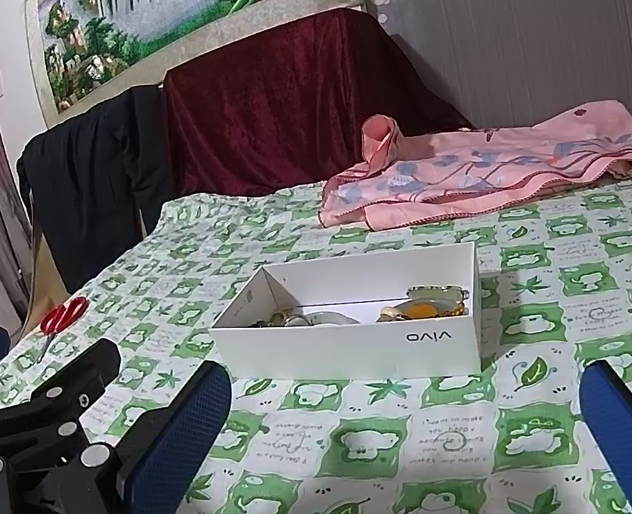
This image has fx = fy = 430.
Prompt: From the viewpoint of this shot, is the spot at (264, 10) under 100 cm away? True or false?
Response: True.

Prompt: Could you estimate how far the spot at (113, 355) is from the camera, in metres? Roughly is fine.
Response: 0.18 m.

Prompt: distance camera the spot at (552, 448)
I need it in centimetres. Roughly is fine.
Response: 17 cm.

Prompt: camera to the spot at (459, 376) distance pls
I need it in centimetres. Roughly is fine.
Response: 25 cm.

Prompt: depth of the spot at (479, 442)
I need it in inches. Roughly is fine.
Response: 8 in.

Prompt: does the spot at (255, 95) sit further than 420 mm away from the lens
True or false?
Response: True.

